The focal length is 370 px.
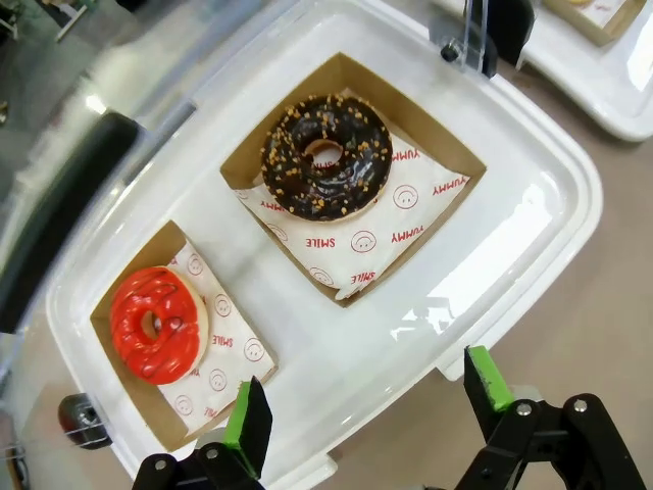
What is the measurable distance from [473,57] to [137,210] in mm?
288

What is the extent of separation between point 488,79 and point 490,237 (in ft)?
0.389

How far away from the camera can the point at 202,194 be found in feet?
0.885

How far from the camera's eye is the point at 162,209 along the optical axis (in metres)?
0.280

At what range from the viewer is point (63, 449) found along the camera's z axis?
10.13 inches

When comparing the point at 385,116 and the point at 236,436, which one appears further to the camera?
the point at 385,116

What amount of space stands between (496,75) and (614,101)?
0.141 m

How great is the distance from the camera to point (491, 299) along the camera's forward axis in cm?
23.8

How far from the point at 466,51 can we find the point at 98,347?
37.2 cm

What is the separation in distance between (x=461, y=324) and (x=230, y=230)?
17.6 cm

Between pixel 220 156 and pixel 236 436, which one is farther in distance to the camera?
pixel 220 156

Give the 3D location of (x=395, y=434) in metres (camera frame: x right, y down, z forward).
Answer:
(0.055, 0.130, 0.241)

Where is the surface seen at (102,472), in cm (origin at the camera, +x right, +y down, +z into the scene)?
(-19.4, 19.7, 25.1)

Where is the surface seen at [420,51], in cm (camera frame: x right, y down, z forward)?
(8.1, -15.9, 25.6)

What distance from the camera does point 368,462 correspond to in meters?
0.240

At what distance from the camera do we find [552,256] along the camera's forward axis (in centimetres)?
22.6

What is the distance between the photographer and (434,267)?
0.245m

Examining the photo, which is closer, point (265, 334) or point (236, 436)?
point (236, 436)

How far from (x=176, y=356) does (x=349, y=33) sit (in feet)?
0.949

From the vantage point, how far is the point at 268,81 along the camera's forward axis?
285mm

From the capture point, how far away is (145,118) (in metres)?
0.289
